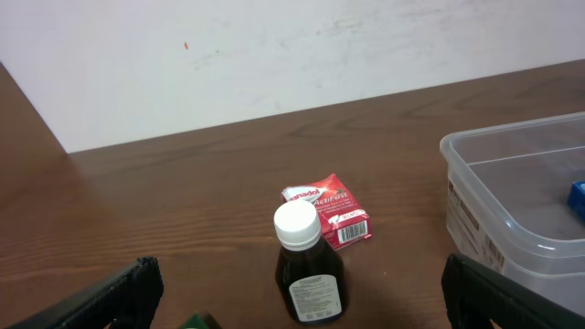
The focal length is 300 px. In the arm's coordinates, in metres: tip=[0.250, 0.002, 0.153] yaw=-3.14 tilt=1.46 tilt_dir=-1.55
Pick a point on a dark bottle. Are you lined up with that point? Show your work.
Dark bottle: at (309, 268)
Spot straight below the gripper: below the picture
Offset right in the picture ≈ -0.005 m
Offset up in the picture ≈ 0.073 m
Picture right, in the arm's axes = (cos(yaw), sin(yaw)) = (cos(-3.14), sin(-3.14)) = (-1.000, -0.002)
Picture up, in the arm's axes = (-sin(yaw), cos(yaw)) = (0.002, -1.000)
Move = offset right · picture right + offset up · picture up = -0.005 · (-1.000, -0.002) + 0.073 · (0.002, -1.000) = (0.005, -0.073) m
Target = tip + move = (0.250, 0.002) + (0.005, -0.073) = (0.255, -0.071) m
Distance to move = √(0.005² + (-0.073)²) = 0.073 m
Lined up (within 0.02 m)? 0.073 ≥ 0.02, so no
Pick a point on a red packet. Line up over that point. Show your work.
Red packet: at (344, 217)
Spot straight below the gripper: below the picture
Offset right in the picture ≈ 0.028 m
Offset up in the picture ≈ 0.157 m
Picture right, in the arm's axes = (cos(yaw), sin(yaw)) = (cos(-3.14), sin(-3.14)) = (-1.000, -0.002)
Picture up, in the arm's axes = (-sin(yaw), cos(yaw)) = (0.002, -1.000)
Move = offset right · picture right + offset up · picture up = 0.028 · (-1.000, -0.002) + 0.157 · (0.002, -1.000) = (-0.028, -0.157) m
Target = tip + move = (0.250, 0.002) + (-0.028, -0.157) = (0.222, -0.155) m
Distance to move = √((-0.028)² + (-0.157)²) = 0.159 m
Lined up before moving (within 0.02 m)? 0.159 ≥ 0.02, so no
